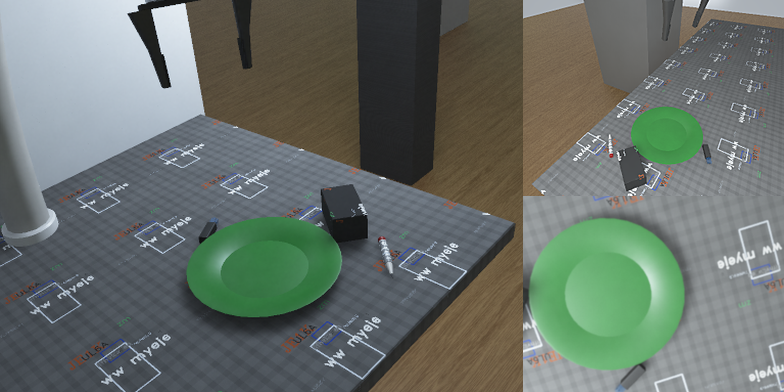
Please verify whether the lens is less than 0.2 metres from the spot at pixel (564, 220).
No

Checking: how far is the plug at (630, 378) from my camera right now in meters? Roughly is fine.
0.43

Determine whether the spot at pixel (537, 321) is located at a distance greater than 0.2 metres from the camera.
Yes

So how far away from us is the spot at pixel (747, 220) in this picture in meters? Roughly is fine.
0.41

